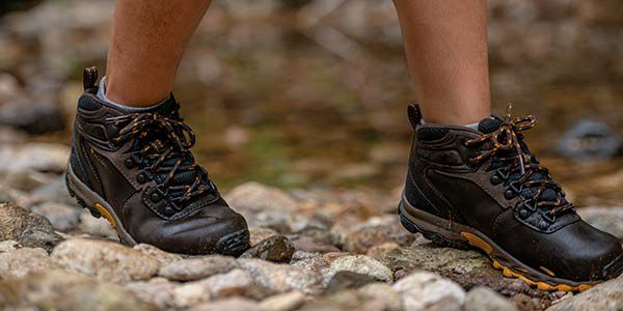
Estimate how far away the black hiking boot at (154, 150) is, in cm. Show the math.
Opposite edges: (86, 68), (246, 250)
Real size ~ 28.2 cm
Size in the image = sqrt((246 - 86)**2 + (250 - 68)**2) = 242 px
Focal length ~ 2030 px
Distance from the camera = focal length * real size / size in the image = 2030 * 28.2 / 242 = 236.6 cm
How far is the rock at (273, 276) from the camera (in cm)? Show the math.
Opposite edges: (237, 263), (320, 277)
Real size ~ 9.2 cm
Size in the image = sqrt((320 - 237)**2 + (277 - 263)**2) = 84 px
Distance from the camera = focal length * real size / size in the image = 2030 * 9.2 / 84 = 222.3 cm
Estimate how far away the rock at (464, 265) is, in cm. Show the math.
Opposite edges: (379, 259), (529, 287)
Real size ~ 18.1 cm
Size in the image = sqrt((529 - 379)**2 + (287 - 259)**2) = 153 px
Distance from the camera = focal length * real size / size in the image = 2030 * 18.1 / 153 = 240.2 cm
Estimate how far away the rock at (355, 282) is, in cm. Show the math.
Opposite edges: (325, 290), (379, 279)
Real size ~ 6.1 cm
Size in the image = sqrt((379 - 325)**2 + (290 - 279)**2) = 55 px
Distance from the camera = focal length * real size / size in the image = 2030 * 6.1 / 55 = 225.1 cm
